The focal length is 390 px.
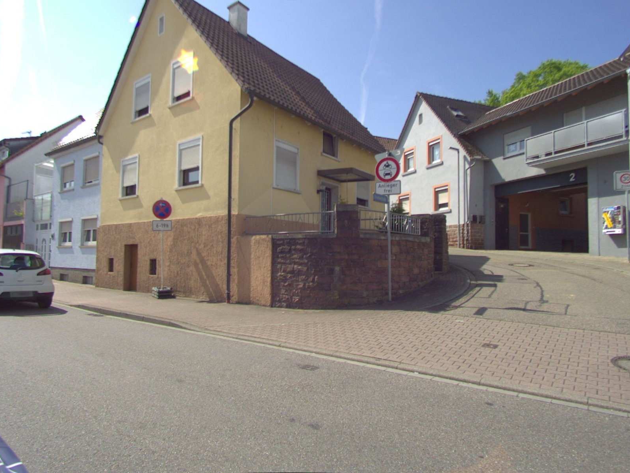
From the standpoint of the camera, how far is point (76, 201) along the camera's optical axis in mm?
17239

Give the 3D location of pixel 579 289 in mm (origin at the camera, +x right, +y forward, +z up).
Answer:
(6144, 9499, -1211)

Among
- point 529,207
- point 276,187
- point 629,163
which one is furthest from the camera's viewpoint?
point 529,207

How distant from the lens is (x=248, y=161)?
10.7 m

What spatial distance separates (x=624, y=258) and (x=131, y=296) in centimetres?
1739

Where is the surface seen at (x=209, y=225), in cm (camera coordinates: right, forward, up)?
(-302, 1110, 30)

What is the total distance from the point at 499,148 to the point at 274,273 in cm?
1599

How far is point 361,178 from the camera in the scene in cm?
1590

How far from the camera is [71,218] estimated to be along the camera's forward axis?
17511mm

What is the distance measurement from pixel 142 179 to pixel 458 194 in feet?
52.8

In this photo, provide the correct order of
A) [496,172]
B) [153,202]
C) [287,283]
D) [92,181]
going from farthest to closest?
[496,172], [92,181], [153,202], [287,283]

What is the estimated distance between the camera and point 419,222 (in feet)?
41.5

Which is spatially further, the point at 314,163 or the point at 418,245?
the point at 314,163

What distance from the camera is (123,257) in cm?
1389

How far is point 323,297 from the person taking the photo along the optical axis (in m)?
8.84

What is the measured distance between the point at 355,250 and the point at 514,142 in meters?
15.0

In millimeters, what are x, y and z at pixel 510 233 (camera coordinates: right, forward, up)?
(10358, 21452, 168)

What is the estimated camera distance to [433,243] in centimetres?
1080

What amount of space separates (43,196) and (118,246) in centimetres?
989

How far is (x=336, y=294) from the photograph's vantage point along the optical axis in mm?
8756

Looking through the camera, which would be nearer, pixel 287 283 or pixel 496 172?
pixel 287 283

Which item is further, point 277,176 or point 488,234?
point 488,234

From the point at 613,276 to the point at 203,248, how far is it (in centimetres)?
1138
